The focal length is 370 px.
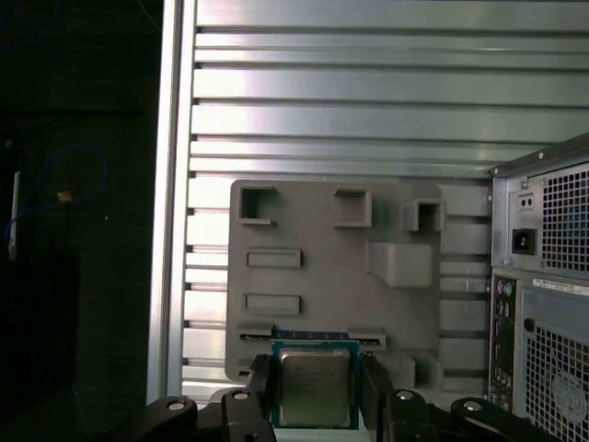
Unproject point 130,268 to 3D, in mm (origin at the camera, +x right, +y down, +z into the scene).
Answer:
(-568, 148, 1250)

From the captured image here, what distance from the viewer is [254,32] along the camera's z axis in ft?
1.296

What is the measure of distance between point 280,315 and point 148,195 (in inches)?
40.65

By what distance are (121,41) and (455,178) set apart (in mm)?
1338

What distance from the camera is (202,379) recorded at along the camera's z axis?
1.262ft

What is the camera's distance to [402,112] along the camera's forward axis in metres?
0.385

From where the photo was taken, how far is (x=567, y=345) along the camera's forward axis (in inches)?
10.09

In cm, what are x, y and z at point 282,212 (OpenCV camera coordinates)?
(-1.3, -1.4, 37.9)

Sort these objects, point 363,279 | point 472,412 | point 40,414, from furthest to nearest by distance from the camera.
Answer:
point 40,414 > point 363,279 > point 472,412

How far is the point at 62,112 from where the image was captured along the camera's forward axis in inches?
46.15

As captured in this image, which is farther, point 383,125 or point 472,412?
point 383,125

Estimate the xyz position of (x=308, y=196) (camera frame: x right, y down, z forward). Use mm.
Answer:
(14, -30, 379)

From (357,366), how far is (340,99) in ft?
1.004

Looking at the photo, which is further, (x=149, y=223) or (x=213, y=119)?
(x=149, y=223)

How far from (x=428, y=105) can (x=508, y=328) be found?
0.236 metres

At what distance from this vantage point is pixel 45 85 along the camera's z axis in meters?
1.285

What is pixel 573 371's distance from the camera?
0.824 ft

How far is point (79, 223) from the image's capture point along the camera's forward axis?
49.64 inches

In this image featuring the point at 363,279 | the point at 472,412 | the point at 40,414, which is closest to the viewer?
the point at 472,412

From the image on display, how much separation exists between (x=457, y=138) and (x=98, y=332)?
1292 mm

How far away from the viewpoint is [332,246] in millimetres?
376

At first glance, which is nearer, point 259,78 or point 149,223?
point 259,78

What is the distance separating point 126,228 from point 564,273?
1.259m
